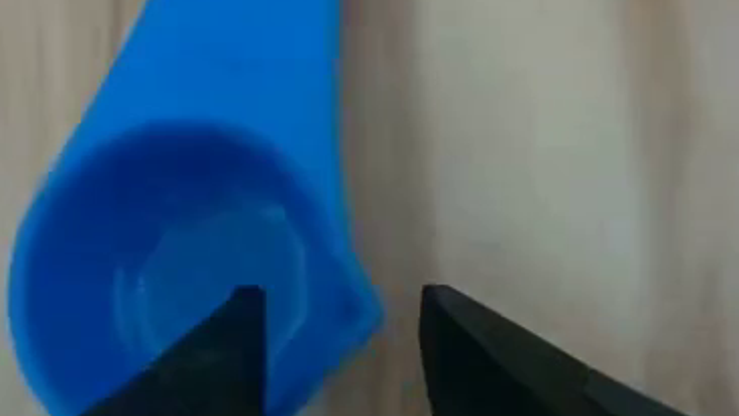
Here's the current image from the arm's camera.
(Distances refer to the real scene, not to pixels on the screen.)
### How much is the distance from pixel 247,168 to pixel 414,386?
Roughly 5.2 cm.

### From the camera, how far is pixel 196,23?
Roughly 12.2 cm.

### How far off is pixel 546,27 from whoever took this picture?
Roughly 13.4 cm.

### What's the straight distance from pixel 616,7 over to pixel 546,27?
Roughly 1.3 cm.

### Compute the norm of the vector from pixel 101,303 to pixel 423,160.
Roughly 7.1 cm.

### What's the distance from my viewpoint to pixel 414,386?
Roughly 12.7 cm.

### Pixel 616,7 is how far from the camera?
Roughly 13.2 cm.

